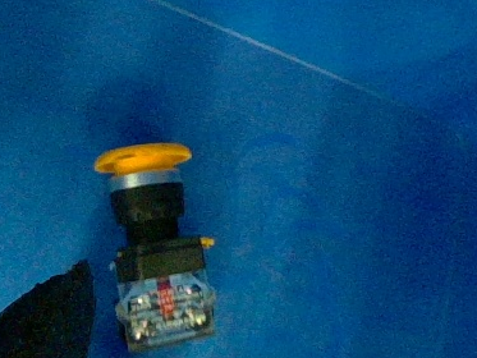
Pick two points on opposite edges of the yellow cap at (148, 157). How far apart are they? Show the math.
Physical size: about 3.8 cm
Endpoints: (94, 164), (191, 153)
Size in the image = sqrt((191 - 94)^2 + (164 - 153)^2) = 98 px
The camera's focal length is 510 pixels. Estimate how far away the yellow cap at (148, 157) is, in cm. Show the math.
Distance = focal length * physical size / size in the image = 510 * 3.8 / 98 = 19.8 cm
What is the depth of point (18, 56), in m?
0.221
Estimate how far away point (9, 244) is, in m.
0.198
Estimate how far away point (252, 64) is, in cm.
25.9
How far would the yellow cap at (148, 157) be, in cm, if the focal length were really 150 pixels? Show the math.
Distance = focal length * physical size / size in the image = 150 * 3.8 / 98 = 5.8 cm
